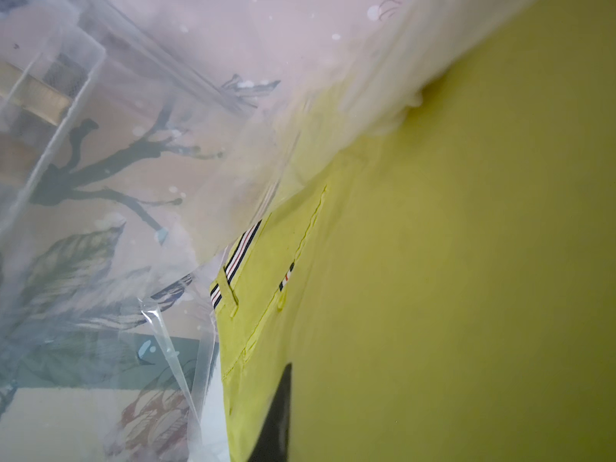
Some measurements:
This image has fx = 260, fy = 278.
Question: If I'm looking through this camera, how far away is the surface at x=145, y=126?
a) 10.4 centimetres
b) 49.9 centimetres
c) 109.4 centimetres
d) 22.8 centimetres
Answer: b

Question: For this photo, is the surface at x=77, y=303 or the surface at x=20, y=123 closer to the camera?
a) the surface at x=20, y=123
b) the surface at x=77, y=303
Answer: a

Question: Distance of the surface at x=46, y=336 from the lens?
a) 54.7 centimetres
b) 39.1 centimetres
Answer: b

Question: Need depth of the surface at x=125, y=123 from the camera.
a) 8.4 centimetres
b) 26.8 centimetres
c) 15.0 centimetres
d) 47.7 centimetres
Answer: d

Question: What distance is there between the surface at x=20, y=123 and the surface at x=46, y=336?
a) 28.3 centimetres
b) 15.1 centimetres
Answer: a

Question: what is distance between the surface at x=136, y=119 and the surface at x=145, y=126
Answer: 1.7 centimetres.

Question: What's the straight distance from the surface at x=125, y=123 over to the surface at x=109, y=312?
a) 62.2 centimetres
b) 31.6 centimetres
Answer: b

